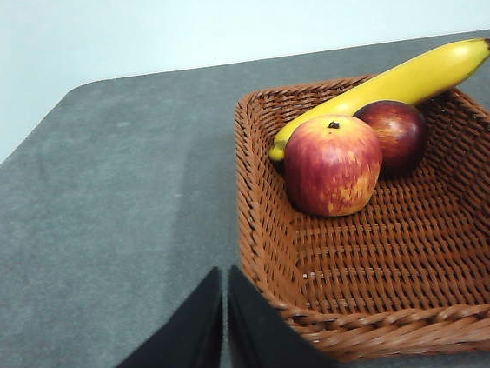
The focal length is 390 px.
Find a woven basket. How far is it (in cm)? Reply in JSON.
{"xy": [395, 277], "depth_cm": 24.9}
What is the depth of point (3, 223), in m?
0.369
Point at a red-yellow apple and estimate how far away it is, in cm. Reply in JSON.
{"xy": [334, 157], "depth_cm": 26.6}
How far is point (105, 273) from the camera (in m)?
0.296
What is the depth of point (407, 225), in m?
0.288
